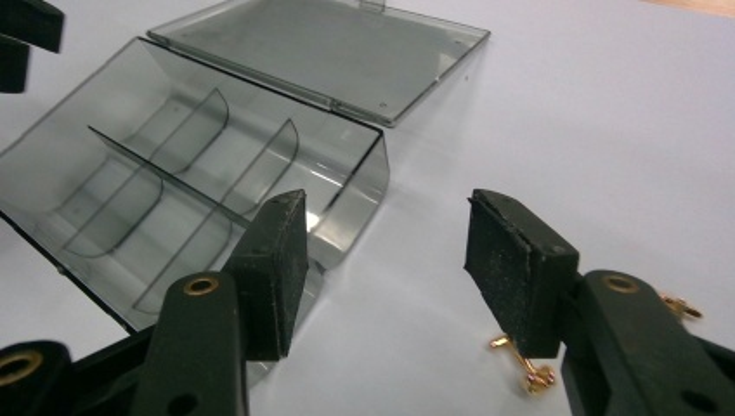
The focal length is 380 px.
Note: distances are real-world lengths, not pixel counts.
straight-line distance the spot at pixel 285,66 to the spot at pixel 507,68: 14.9 centimeters.
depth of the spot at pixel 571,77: 21.9 centimeters.
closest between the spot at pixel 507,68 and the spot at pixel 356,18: The spot at pixel 507,68.
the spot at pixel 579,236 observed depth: 17.3 centimeters.
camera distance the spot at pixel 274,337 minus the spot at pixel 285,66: -19.3 centimeters.
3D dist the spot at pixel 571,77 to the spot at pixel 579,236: 10.3 centimeters.
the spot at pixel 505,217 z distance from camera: 8.2 centimeters.
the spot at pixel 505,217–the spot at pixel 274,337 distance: 5.4 centimeters.
